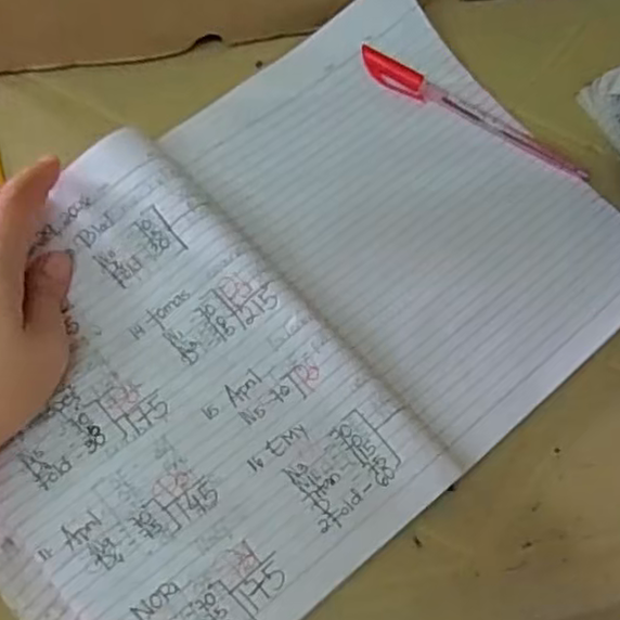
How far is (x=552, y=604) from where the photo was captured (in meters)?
0.325

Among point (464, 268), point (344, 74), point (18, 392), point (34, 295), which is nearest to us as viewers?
point (18, 392)

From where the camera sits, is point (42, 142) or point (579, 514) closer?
point (579, 514)

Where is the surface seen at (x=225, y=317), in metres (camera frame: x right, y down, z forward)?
(-0.042, 0.005, 0.361)

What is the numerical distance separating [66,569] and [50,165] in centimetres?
19.7

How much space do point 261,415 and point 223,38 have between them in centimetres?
23.9

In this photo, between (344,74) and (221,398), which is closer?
(221,398)

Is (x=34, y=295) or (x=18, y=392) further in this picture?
(x=34, y=295)

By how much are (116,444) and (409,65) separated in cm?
28.4

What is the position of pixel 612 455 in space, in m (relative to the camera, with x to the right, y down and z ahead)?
(0.159, 0.077, 0.360)

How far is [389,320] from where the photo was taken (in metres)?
0.382

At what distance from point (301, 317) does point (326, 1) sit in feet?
0.682

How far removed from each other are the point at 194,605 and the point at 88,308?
0.510 ft

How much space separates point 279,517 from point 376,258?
0.155 meters

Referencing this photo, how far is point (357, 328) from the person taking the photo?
378 millimetres

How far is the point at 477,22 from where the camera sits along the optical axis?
1.575 feet

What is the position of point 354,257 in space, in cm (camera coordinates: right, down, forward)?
(2.5, -2.7, 39.9)

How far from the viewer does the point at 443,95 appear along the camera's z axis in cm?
44.0

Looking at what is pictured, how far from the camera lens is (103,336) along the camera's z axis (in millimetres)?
358

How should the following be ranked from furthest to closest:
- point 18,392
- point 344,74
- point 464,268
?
point 344,74 → point 464,268 → point 18,392

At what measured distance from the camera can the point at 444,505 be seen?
0.341m

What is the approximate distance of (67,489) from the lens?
0.323 metres

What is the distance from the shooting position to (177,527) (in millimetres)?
317
